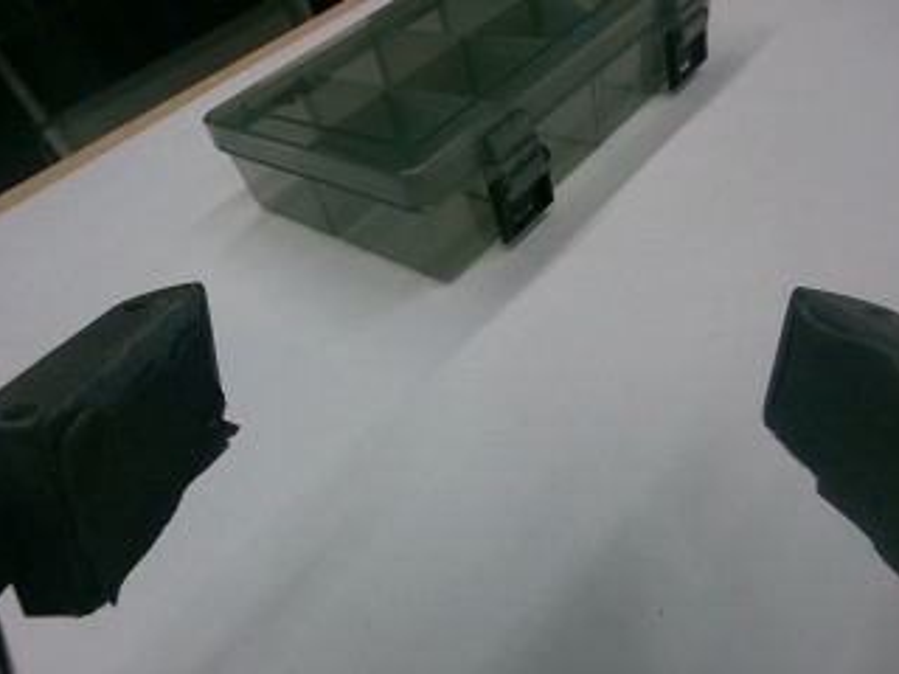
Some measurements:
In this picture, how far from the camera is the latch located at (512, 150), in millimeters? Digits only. 200
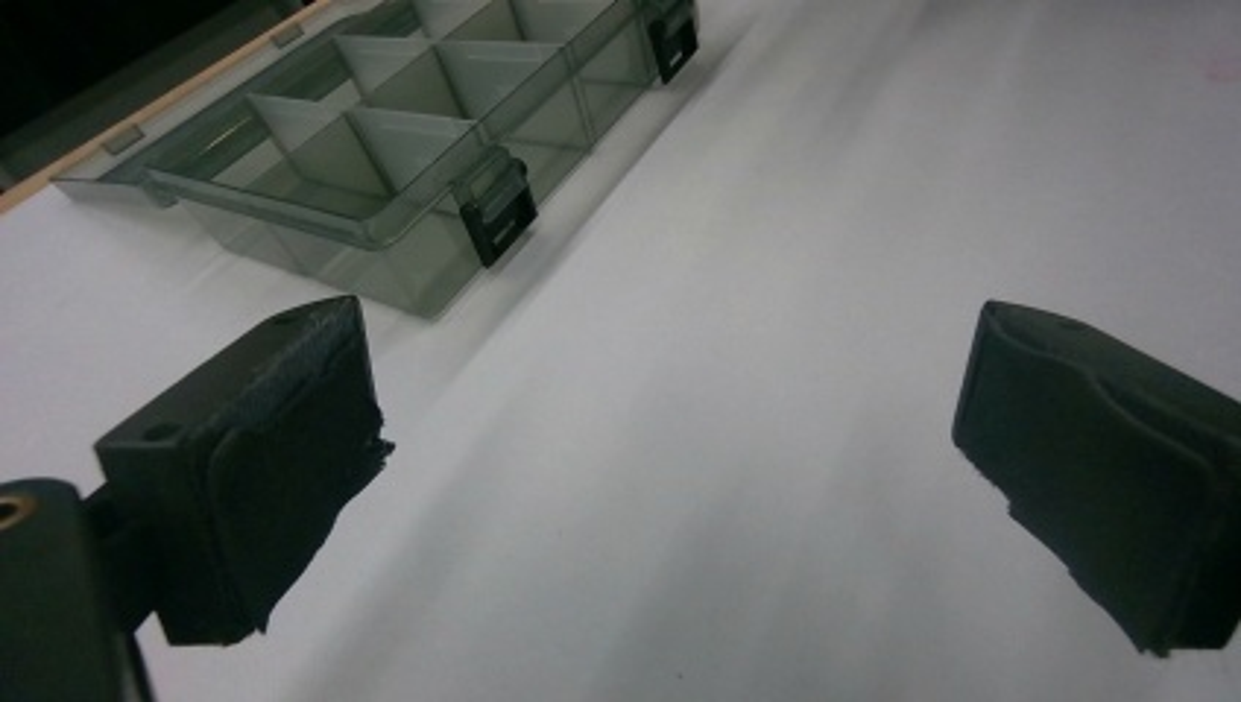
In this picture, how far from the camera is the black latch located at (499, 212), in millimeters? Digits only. 196
